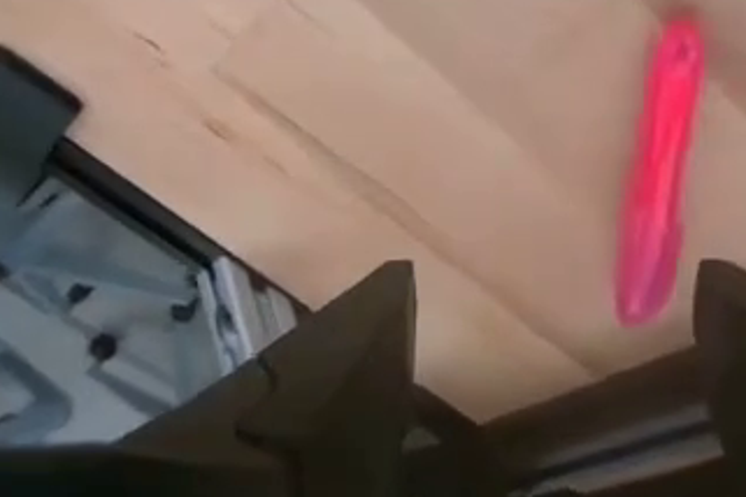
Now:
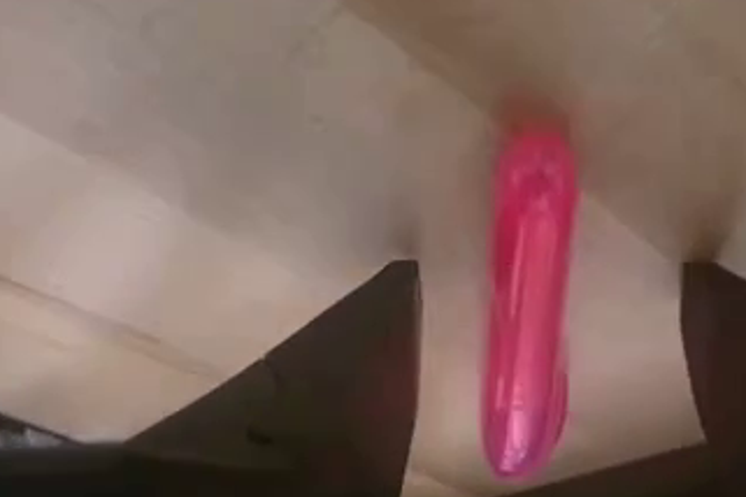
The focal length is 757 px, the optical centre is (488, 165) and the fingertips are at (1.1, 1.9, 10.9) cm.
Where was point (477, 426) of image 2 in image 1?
[612, 269]
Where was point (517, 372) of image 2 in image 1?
[655, 206]
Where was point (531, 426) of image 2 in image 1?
[655, 268]
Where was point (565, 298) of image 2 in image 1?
[688, 149]
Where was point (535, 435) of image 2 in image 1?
[656, 281]
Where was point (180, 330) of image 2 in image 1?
[421, 196]
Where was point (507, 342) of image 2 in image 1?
[647, 178]
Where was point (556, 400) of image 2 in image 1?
[670, 239]
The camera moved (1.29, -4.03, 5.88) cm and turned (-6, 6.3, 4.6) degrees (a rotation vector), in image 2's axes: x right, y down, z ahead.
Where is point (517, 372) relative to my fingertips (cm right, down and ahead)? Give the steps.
Same point in image 1: (655, 206)
Lens distortion: small
With the camera's turn undone = (655, 206) rotated by (6, -6.3, -4.6) degrees = (569, 117)
Disparity in y = 117 - 372 = -255 px
Pixels from centre = 117 - 165 = -48 px
Depth = (focal length * move down - pixels from centre * move ahead) / disparity = (757 * (-4.03) - (-48) * 5.88) / (-255) = (-3050.71 - (-282.24)) / (-255) = -2768.47 / (-255) = 10.9 cm
Right of the camera = (x - centre x) * depth / focal length = (517 - 488) * 10.9 / 757 = 0.4 cm
Down from the camera = (y - centre y) * depth / focal length = (372 - 165) * 10.9 / 757 = 3.0 cm
From the fingertips = (right, down, depth) - fingertips = (0.4, 3.0, 10.9) - (1.1, 1.9, 10.9) = (-0.7, 1.1, 0.0) cm
Between the fingers? maybe
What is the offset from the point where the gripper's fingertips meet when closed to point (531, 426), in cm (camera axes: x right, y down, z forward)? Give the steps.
Same point in image 1: (655, 268)
Lens distortion: small
With the camera's turn undone = (655, 268) rotated by (6, -6.3, -4.6) degrees = (573, 177)
Disparity in y = 177 - 426 = -249 px
Pixels from centre = 177 - 165 = 12 px
Depth = (focal length * move down - pixels from centre * move ahead) / disparity = (757 * (-4.03) - 12 * 5.88) / (-249) = (-3050.71 - 70.56) / (-249) = -3121.27 / (-249) = 12.5 cm
Right of the camera = (x - centre x) * depth / focal length = (531 - 488) * 12.5 / 757 = 0.7 cm
Down from the camera = (y - centre y) * depth / focal length = (426 - 165) * 12.5 / 757 = 4.3 cm
From the fingertips = (right, down, depth) - fingertips = (0.7, 4.3, 12.5) - (1.1, 1.9, 10.9) = (-0.4, 2.4, 1.6) cm
Between the fingers? no
